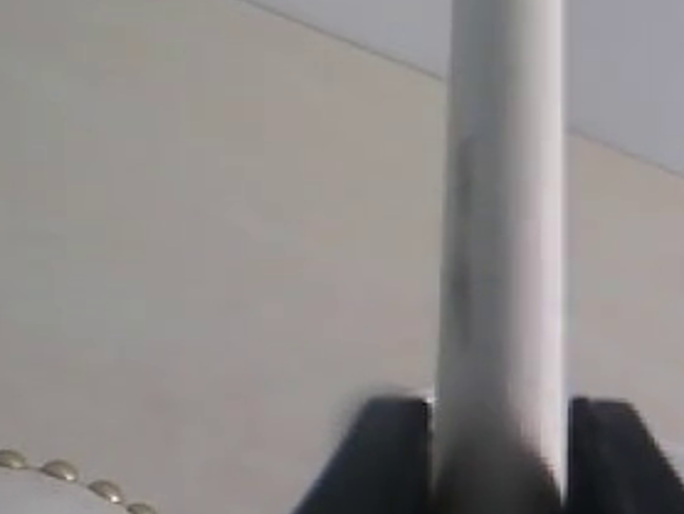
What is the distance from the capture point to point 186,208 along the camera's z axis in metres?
0.54

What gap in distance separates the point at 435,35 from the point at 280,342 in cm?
23.3

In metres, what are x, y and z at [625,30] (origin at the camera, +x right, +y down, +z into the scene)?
(0.154, -0.123, 0.642)

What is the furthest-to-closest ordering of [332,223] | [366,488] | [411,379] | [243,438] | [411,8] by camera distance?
[411,8]
[332,223]
[411,379]
[243,438]
[366,488]

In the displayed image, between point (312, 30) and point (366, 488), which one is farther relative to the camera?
point (312, 30)

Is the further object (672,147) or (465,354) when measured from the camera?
(672,147)

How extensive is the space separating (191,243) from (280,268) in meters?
0.04

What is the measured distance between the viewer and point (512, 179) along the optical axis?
11.5 centimetres

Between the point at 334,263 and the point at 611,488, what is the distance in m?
0.45

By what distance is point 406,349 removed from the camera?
52.7 cm

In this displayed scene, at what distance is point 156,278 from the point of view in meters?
0.50

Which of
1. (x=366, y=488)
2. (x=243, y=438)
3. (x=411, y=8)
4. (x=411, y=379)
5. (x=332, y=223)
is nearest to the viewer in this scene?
(x=366, y=488)

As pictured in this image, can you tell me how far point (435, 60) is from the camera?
67.0cm

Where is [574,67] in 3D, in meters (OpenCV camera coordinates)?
(0.129, -0.105, 0.662)

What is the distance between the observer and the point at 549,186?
11.6 cm

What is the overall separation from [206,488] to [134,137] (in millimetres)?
179

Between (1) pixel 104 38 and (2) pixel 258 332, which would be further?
(1) pixel 104 38

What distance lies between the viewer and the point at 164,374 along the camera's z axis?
18.64 inches

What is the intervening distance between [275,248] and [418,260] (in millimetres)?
70

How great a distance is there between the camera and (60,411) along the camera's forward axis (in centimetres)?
44.7

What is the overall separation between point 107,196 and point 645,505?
0.45 meters

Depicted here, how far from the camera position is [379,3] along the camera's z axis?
0.65m

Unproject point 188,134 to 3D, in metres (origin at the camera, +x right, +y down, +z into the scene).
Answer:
(-0.070, -0.057, 0.570)
